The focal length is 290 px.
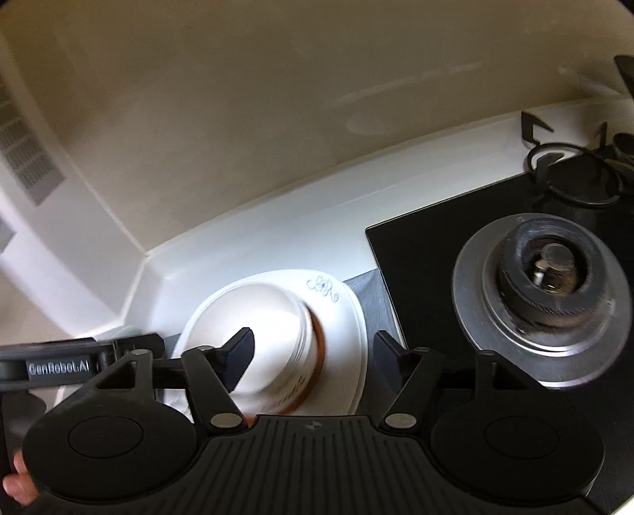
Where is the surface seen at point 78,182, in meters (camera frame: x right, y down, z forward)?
(-0.365, -0.127, 0.339)

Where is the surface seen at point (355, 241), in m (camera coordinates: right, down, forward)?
(0.052, -0.030, 0.369)

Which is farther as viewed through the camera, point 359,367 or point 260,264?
point 260,264

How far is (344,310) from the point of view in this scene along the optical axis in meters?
0.261

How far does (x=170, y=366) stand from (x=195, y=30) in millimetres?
368

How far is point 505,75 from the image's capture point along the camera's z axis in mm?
307

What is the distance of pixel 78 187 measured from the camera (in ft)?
1.109

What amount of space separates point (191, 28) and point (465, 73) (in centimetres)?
36.5

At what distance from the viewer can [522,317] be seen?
20.0 cm

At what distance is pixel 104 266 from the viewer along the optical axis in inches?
14.37

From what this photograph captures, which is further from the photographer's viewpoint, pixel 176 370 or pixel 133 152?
pixel 133 152

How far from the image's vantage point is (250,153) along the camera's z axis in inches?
14.85

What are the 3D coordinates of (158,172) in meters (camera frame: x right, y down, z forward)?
(-0.226, -0.135, 0.374)

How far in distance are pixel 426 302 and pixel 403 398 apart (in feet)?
0.719

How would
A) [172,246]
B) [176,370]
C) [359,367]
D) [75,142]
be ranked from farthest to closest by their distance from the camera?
1. [172,246]
2. [75,142]
3. [359,367]
4. [176,370]

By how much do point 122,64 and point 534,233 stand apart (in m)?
0.511

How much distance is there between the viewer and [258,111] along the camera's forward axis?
13.35 inches

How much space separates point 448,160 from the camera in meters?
0.387

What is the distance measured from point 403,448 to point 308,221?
39.7cm

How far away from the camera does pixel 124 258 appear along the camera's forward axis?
41.4cm

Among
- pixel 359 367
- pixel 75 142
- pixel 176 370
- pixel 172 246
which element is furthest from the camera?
pixel 172 246
